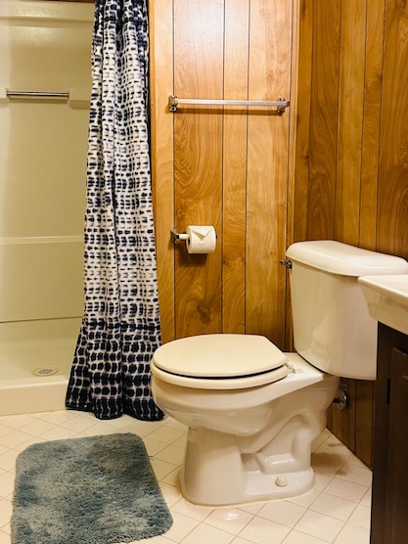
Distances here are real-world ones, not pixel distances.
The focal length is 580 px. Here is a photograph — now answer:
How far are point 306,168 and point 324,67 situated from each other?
1.30 feet

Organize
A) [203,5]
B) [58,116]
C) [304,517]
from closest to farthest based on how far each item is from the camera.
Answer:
[304,517] < [203,5] < [58,116]

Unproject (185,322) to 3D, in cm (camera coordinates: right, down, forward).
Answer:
(-8, 20, 238)

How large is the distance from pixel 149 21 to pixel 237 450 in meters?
1.57

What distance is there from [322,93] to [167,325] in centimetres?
107

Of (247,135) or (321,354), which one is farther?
(247,135)

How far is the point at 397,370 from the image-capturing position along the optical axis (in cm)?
105

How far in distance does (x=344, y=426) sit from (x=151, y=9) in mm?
1698

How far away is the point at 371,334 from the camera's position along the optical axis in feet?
5.58

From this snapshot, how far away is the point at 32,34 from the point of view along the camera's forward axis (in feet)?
9.50

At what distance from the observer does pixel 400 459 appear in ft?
3.44

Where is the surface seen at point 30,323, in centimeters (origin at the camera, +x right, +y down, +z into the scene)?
(-92, 27, 309)

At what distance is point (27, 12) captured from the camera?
9.31 ft

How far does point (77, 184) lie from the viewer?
3.09m

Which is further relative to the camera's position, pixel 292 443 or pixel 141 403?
pixel 141 403

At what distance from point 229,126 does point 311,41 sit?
1.47 feet

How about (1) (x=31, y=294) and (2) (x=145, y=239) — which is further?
(1) (x=31, y=294)

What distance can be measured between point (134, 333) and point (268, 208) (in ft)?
2.41

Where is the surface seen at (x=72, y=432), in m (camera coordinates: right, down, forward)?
(-0.50, 0.60, 2.23)

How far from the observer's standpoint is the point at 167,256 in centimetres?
232

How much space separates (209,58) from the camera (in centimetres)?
221

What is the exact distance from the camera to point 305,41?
2.25 m

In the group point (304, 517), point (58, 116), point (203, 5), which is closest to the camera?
point (304, 517)
